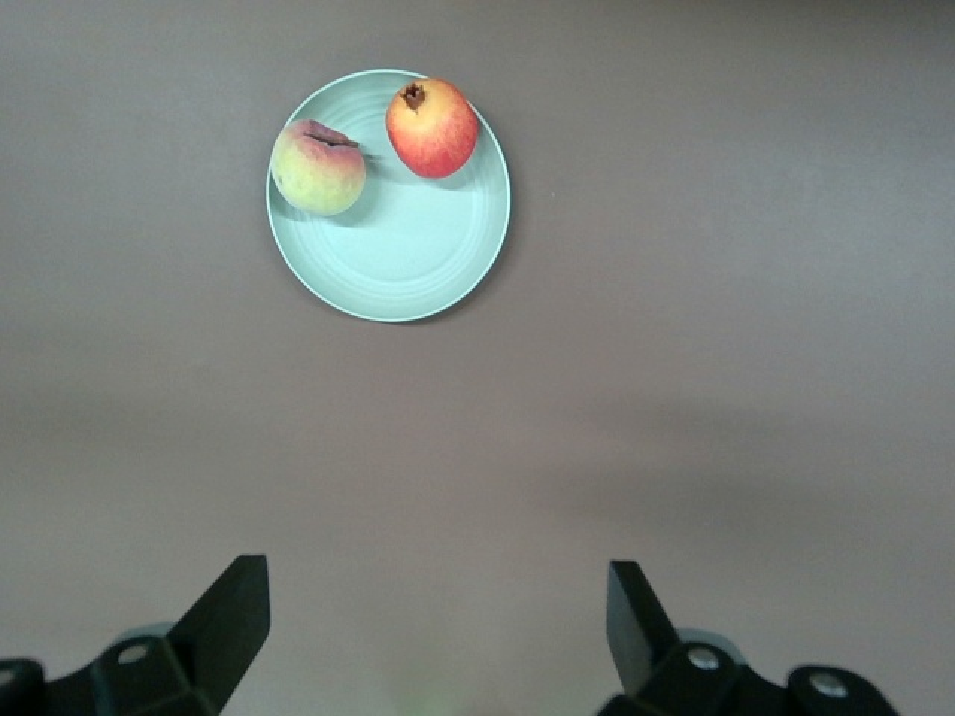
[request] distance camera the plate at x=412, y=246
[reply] around 55.7 centimeters
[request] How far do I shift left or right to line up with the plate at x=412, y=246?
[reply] 5.2 centimeters left
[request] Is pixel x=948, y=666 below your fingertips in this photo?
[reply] yes
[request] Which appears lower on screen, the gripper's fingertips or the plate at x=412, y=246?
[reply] the gripper's fingertips
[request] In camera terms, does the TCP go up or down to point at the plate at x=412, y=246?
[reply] up
